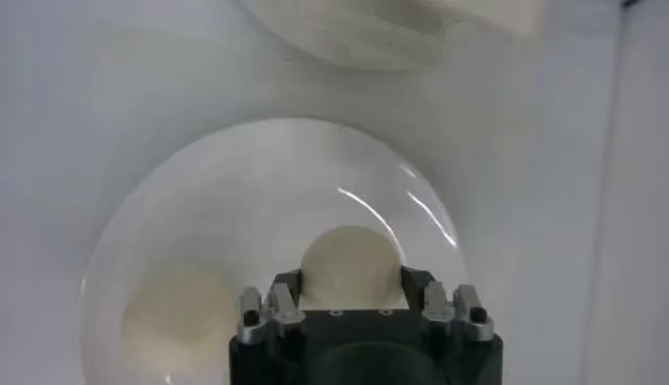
Can you tell if pixel (350, 161) is more than 15 inches away from the camera? Reply YES or NO. NO
How far is the plate near (241, 200) from where the picture was taken? Give it in inches. A rough figure will do. Just the number. 11
